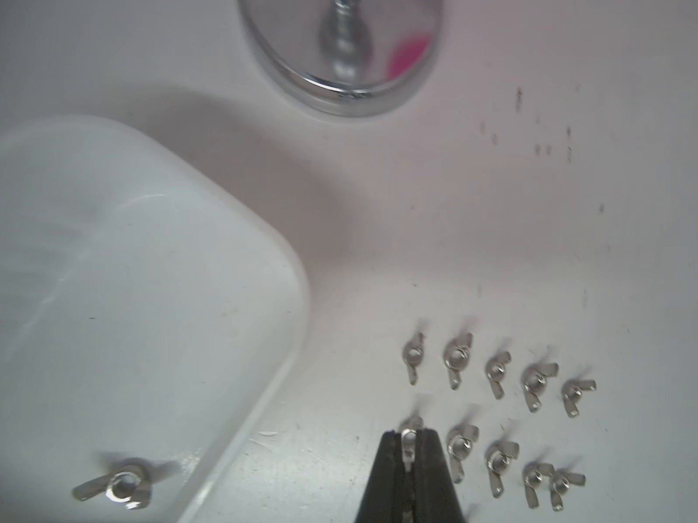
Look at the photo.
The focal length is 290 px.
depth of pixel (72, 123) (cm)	16
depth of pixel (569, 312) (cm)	22
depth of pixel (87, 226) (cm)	21
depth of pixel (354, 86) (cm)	21
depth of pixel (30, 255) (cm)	20
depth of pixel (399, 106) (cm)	22
